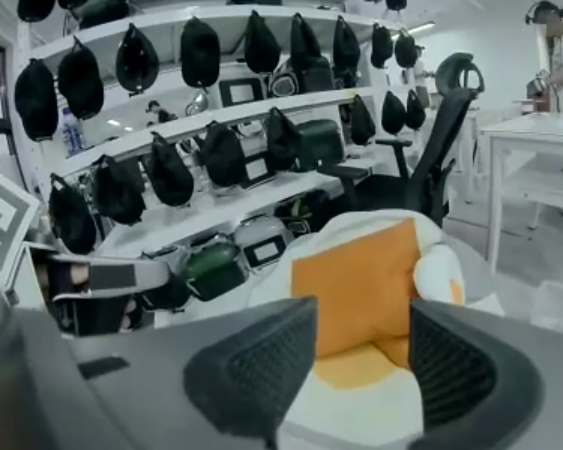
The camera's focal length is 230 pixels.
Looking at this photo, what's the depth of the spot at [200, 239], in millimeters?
approximately 1387 mm

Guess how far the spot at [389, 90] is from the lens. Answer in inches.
approximately 42.9 in

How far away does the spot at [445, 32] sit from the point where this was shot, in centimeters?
approximately 278.5 cm

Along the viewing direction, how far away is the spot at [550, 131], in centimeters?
approximately 33.6 cm

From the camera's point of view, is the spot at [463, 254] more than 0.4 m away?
yes

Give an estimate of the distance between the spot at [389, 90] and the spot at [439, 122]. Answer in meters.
approximately 0.743 m

